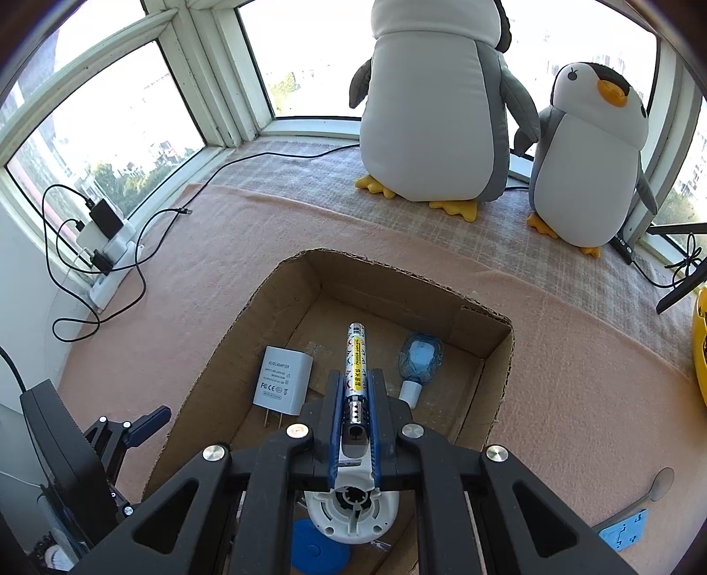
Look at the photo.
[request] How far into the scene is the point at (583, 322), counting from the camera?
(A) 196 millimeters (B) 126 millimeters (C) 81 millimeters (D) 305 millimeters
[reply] (A)
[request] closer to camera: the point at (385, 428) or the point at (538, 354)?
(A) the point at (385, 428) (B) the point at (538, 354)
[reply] (A)
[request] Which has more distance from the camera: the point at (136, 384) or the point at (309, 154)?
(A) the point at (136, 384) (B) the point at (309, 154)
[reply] (B)
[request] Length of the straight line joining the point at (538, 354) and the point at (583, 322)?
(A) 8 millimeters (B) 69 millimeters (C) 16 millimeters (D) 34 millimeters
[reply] (B)
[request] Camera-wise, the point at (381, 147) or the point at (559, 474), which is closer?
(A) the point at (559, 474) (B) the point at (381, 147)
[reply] (A)
